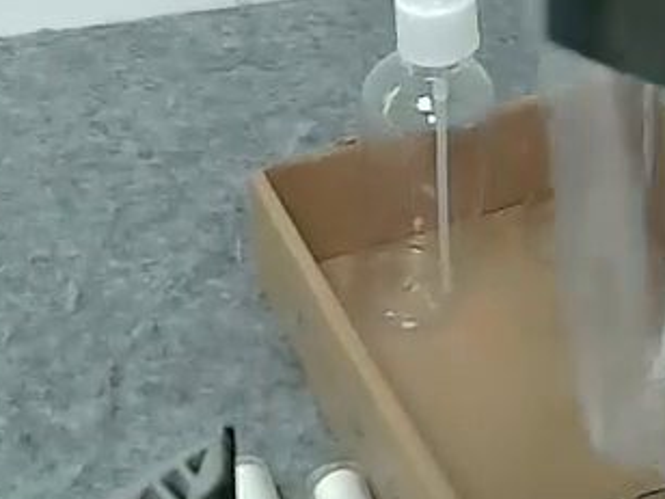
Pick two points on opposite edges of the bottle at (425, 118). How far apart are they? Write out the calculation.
True size ≈ 3.8 cm
Endpoints: (360, 114), (483, 122)
Size in pixels = √((483 - 360)² + (122 - 114)²) = 123 px
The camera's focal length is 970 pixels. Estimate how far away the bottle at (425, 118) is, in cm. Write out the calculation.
Distance from the camera = focal length × true size / size in pixels = 970 × 3.8 / 123 = 30.0 cm
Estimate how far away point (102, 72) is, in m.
0.46
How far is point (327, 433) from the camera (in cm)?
31.7
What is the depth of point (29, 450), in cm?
31.1
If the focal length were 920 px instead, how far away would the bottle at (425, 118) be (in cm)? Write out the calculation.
Distance from the camera = focal length × true size / size in pixels = 920 × 3.8 / 123 = 28.4 cm
